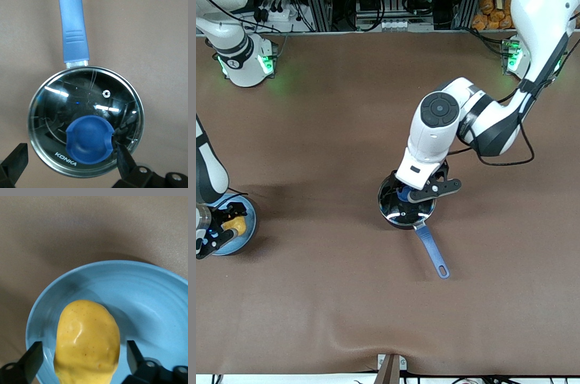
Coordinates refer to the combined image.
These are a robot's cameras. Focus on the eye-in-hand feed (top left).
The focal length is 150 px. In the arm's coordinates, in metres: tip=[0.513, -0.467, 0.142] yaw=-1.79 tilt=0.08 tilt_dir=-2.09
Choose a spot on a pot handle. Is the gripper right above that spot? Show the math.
Pot handle: at (73, 31)
Spot straight below the gripper: (72, 148)
Error right in the picture: about 0.006 m
Error up in the picture: about 0.142 m
Picture right, in the arm's axes = (cos(yaw), sin(yaw)) = (cos(-1.79), sin(-1.79)) = (-0.217, -0.976)
Picture up, in the arm's axes = (-sin(yaw), cos(yaw)) = (0.976, -0.217)
Move = error right * picture right + error up * picture up = 0.006 * (-0.217, -0.976) + 0.142 * (0.976, -0.217) = (0.137, -0.037) m
New position = tip + move = (0.513, -0.467) + (0.137, -0.037) = (0.650, -0.504) m
Length of the move = sqrt(0.137^2 + (-0.037)^2) = 0.142 m
Lined up (within 0.02 m)? 0.142 >= 0.02, so no
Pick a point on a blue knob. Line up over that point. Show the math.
Blue knob: at (90, 139)
Spot straight below the gripper: (72, 148)
Error right in the picture: about 0.022 m
Error up in the picture: about 0.009 m
Picture right, in the arm's axes = (cos(yaw), sin(yaw)) = (cos(-1.79), sin(-1.79)) = (-0.217, -0.976)
Picture up, in the arm's axes = (-sin(yaw), cos(yaw)) = (0.976, -0.217)
Move = error right * picture right + error up * picture up = 0.022 * (-0.217, -0.976) + 0.009 * (0.976, -0.217) = (0.004, -0.023) m
New position = tip + move = (0.513, -0.467) + (0.004, -0.023) = (0.517, -0.490) m
Length of the move = sqrt(0.004^2 + (-0.023)^2) = 0.023 m
Already lined up (within 0.02 m)? 0.023 >= 0.02, so no
